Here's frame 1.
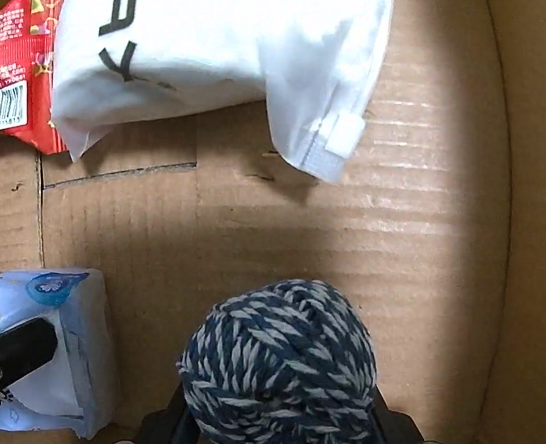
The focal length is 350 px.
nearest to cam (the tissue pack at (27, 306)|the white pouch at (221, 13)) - The white pouch
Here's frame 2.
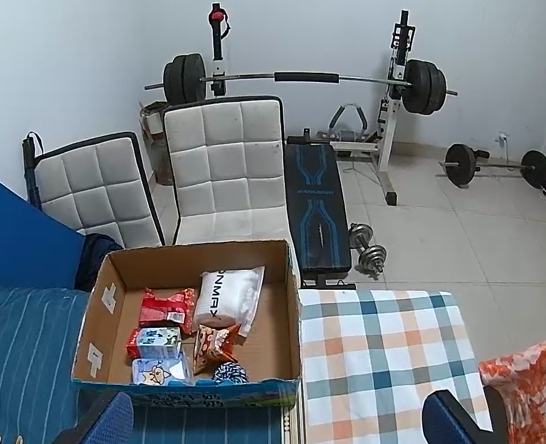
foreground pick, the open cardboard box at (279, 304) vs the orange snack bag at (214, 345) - The orange snack bag
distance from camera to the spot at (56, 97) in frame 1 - 8.2 centimetres
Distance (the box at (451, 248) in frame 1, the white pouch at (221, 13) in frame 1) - 9.9 centimetres
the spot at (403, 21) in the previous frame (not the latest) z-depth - 10.4 centimetres
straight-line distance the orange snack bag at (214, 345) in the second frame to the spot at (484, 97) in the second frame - 248.5 centimetres
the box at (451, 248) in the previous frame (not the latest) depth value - 11.0 centimetres
